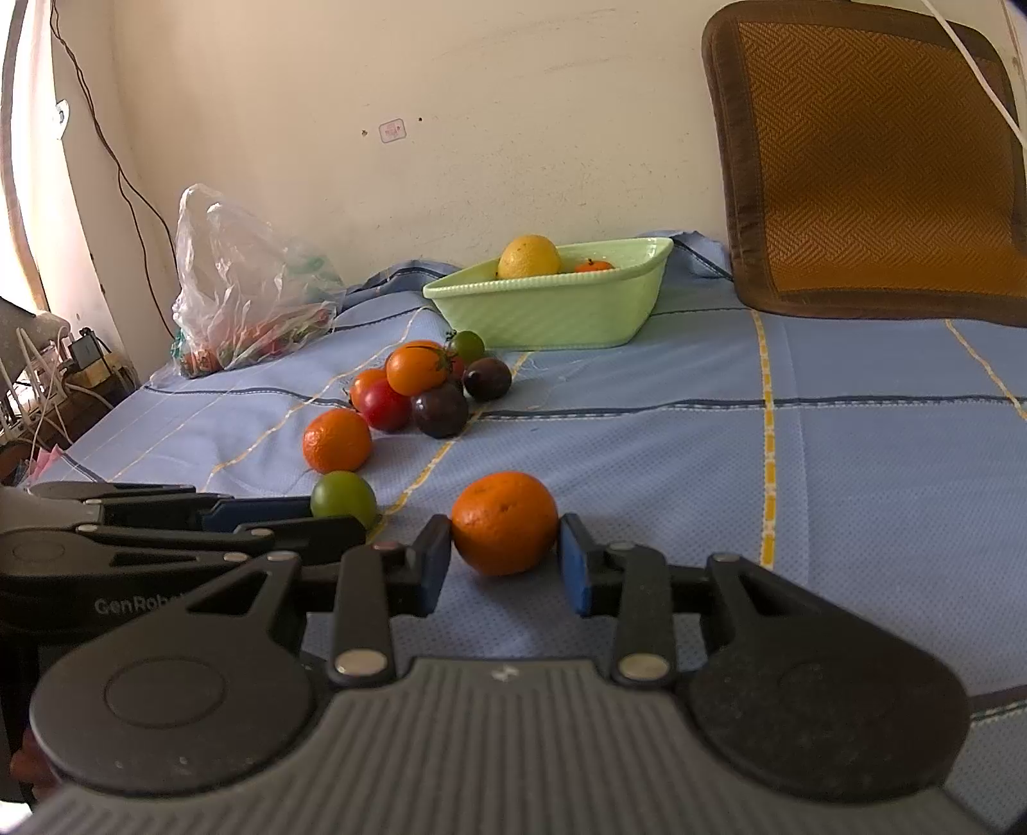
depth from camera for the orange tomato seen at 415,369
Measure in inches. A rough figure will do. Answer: Seen from the camera, the orange tomato seen at 415,369 lies at a depth of 10 in.
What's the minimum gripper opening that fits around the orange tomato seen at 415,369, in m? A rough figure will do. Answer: In reality, the orange tomato seen at 415,369 is 0.04 m wide.
